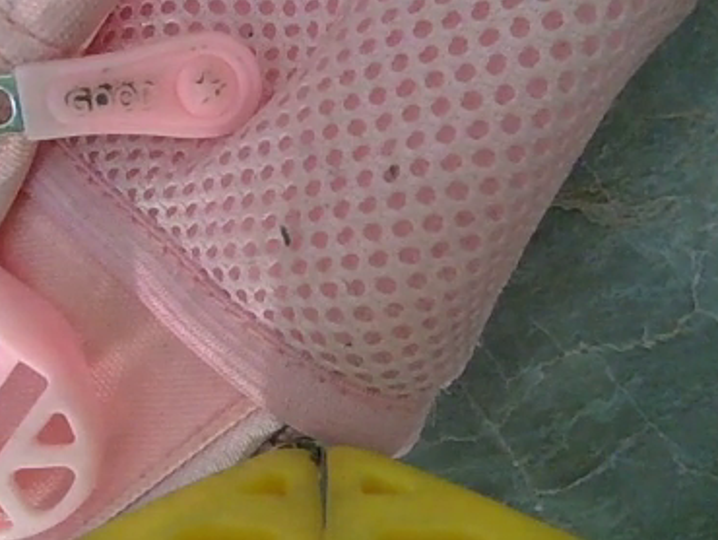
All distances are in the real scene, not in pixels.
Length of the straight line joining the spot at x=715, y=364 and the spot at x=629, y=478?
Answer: 2.3 centimeters
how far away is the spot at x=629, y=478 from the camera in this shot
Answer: 12.9 centimeters
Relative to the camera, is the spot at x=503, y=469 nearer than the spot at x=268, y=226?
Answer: nope
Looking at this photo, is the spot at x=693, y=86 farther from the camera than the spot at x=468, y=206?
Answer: yep
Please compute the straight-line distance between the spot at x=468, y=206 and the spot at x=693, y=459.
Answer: 7.0 centimeters
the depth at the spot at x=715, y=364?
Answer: 12.6 centimeters
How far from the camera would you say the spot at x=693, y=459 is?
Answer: 12.6 centimeters
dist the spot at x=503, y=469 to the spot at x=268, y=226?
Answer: 7.1 centimeters
